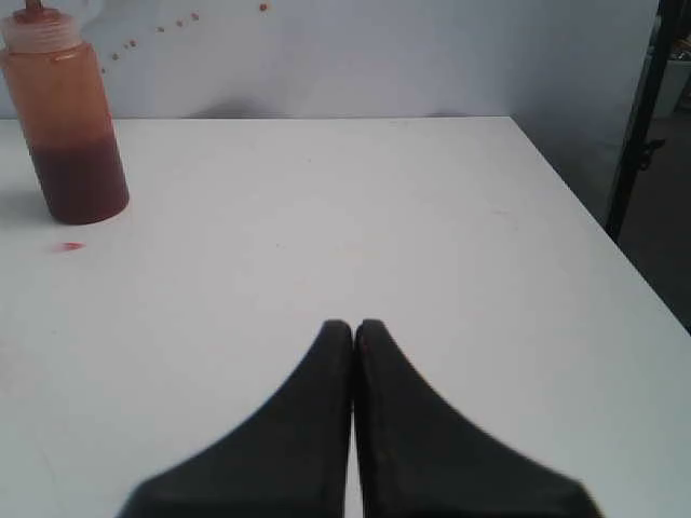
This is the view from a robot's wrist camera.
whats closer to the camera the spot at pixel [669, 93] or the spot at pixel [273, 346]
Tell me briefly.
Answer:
The spot at pixel [273, 346].
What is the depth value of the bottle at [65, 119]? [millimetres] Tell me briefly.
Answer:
Approximately 398 millimetres.
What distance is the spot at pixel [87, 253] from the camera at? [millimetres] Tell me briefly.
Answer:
Somewhere near 457 millimetres.
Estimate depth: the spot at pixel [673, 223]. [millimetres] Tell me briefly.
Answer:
Looks like 1889 millimetres.
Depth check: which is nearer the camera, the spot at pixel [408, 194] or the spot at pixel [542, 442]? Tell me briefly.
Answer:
The spot at pixel [542, 442], by the look of it.
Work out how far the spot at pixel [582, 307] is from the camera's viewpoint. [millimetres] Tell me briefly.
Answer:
The camera is 410 millimetres from the spot at pixel [582, 307].
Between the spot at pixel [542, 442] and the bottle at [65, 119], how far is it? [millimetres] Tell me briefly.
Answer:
~391 millimetres
